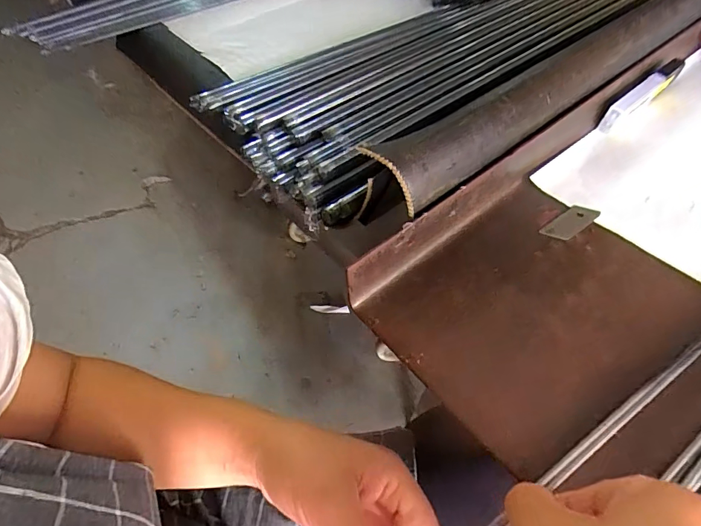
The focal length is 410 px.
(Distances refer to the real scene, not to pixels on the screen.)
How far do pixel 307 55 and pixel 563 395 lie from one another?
42.0 cm

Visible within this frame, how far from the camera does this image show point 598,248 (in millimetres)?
306

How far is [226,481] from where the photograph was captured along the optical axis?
28.1 centimetres

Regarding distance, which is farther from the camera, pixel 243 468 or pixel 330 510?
pixel 243 468

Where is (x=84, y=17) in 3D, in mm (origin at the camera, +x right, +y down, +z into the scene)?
(-355, -326, 503)

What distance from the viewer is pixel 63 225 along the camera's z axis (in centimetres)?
136.7

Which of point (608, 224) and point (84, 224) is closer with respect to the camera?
point (608, 224)

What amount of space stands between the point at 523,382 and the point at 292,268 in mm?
1137

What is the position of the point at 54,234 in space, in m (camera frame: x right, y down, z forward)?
(-1.046, -0.103, 1.360)

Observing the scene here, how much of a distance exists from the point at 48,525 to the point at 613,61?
0.489 m

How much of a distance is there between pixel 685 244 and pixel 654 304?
65mm

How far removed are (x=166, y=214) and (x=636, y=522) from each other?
1501mm

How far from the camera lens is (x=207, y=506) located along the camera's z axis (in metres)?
0.345

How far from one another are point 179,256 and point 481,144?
1.328 m

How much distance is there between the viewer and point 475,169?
0.947 ft

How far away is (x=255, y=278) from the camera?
4.468ft

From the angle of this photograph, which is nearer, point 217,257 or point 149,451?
point 149,451

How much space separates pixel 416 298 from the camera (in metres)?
0.277

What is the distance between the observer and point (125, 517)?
213 mm

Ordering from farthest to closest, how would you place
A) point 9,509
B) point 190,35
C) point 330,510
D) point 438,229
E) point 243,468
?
point 190,35
point 438,229
point 243,468
point 330,510
point 9,509

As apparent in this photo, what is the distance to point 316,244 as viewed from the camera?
126.1cm

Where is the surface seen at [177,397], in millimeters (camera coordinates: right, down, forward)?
(-127, 98, 293)

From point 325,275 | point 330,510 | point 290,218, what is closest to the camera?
point 330,510
